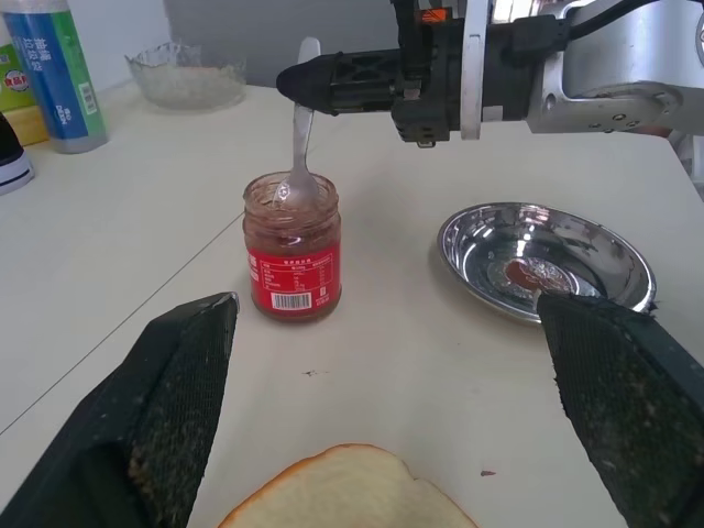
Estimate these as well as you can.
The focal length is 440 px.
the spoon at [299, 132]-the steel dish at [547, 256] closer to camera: The spoon
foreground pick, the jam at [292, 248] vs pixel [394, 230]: The jam at [292, 248]
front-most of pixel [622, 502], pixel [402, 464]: Pixel [622, 502]
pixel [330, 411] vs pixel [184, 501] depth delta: 0.154 m
